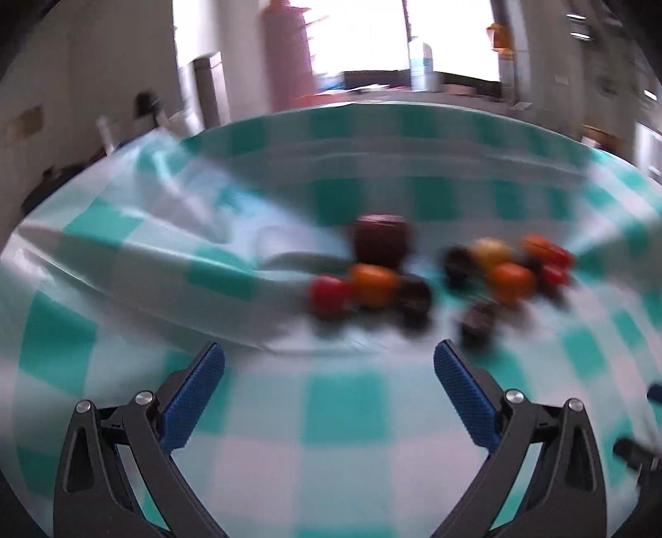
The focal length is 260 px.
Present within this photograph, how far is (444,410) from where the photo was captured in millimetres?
139

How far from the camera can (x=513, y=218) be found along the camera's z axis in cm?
24.9

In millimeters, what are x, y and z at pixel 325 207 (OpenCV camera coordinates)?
(-4, -70, 272)

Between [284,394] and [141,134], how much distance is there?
53.3cm

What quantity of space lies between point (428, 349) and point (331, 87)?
0.95m

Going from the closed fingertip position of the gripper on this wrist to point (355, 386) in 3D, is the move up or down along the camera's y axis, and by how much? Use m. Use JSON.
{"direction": "down", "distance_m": 0.045}

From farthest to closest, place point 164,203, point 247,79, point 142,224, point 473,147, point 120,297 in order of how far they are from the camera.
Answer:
1. point 247,79
2. point 473,147
3. point 164,203
4. point 142,224
5. point 120,297

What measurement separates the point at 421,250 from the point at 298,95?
41.6cm

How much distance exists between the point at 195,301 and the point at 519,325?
0.896 feet

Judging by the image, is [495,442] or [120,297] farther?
[120,297]

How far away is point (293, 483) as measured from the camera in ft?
0.36

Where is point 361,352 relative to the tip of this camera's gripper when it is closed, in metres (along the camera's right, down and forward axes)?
(0.025, 0.026, 0.057)

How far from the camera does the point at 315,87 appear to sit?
1.456ft

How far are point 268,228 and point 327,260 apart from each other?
71 millimetres

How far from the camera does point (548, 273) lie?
18.9cm

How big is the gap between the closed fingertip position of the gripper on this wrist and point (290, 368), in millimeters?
68

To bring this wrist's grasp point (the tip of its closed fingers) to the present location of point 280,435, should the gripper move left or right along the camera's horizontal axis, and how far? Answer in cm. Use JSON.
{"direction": "left", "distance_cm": 3.1}

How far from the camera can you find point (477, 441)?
0.06 m

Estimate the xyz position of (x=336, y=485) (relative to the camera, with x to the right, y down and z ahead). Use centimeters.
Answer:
(0.4, 12.3, 10.9)

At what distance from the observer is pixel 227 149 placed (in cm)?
29.3

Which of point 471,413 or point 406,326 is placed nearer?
point 471,413

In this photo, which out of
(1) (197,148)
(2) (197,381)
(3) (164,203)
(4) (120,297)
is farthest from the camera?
(1) (197,148)

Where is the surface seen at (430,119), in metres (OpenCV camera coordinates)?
(0.131, -0.198, 0.269)

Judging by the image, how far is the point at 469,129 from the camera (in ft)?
0.87

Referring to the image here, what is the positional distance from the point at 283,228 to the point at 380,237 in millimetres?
105

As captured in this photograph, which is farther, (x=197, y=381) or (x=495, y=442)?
(x=197, y=381)

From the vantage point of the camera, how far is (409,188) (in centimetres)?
26.6
